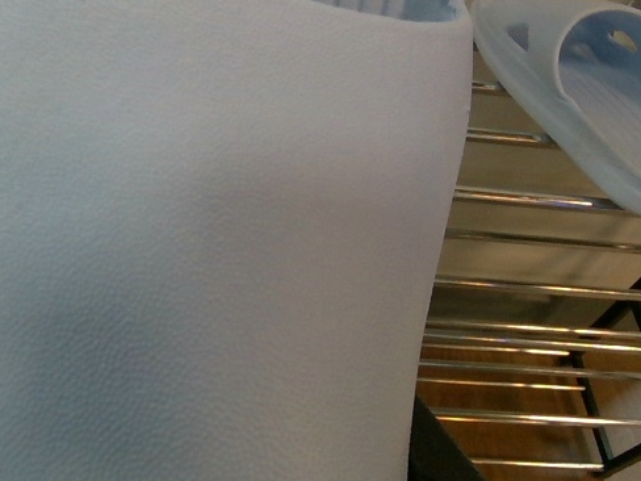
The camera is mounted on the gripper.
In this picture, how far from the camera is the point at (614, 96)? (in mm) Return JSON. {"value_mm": 359}
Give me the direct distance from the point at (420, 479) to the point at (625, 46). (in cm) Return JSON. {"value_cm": 39.2}
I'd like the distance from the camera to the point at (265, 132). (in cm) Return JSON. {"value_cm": 6.4}
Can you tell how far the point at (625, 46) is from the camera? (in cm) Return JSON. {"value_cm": 36.6}
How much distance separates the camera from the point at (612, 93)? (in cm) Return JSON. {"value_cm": 36.0}
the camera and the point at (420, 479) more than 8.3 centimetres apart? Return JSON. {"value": false}
